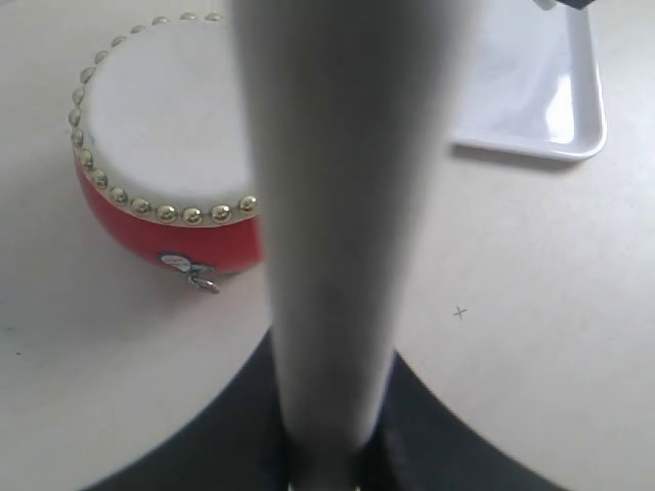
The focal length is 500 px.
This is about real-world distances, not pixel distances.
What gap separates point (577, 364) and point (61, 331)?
0.330 metres

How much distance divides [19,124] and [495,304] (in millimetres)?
355

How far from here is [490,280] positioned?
13.89 inches

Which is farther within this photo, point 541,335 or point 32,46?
point 32,46

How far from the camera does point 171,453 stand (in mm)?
65

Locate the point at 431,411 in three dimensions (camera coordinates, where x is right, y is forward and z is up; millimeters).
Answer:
(16, 79, -30)

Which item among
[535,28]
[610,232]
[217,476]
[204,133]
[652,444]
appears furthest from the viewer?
[535,28]

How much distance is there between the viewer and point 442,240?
360 mm

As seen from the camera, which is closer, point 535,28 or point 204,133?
point 204,133

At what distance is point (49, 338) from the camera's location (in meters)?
0.308

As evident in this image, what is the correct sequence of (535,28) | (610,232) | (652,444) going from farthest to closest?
1. (535,28)
2. (610,232)
3. (652,444)

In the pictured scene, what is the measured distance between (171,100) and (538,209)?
0.893ft

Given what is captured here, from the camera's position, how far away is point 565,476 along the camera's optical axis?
310 mm

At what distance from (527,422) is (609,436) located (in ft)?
0.175

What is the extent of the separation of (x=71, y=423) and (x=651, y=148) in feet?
1.509

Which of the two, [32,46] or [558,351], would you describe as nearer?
[558,351]

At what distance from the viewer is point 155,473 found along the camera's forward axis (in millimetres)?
60

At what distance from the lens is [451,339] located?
33.4cm

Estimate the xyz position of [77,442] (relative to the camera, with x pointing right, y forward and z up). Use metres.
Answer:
(-0.141, 0.289, -0.125)

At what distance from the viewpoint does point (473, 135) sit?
0.392 m

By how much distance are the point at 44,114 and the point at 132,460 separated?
0.244 meters

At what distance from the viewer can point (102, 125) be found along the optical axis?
0.807 feet

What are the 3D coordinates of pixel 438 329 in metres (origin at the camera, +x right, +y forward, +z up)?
(0.075, 0.335, -0.071)
